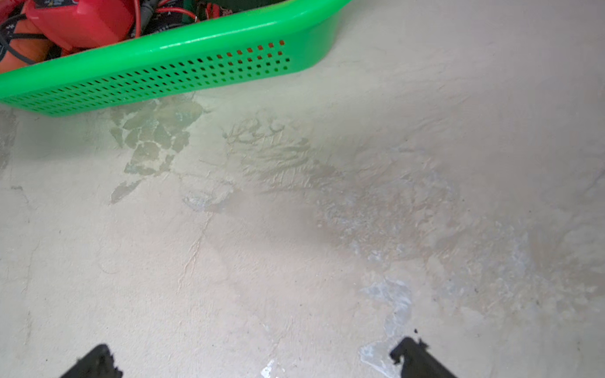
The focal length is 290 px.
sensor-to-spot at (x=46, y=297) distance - 0.24 m
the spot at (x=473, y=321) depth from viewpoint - 0.20 m
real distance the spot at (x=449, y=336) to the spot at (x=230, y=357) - 0.15 m
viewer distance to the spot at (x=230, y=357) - 0.21 m
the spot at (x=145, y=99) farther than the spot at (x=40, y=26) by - 0.06 m
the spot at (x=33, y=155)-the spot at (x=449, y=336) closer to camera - the spot at (x=449, y=336)
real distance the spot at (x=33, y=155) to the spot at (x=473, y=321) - 0.41 m
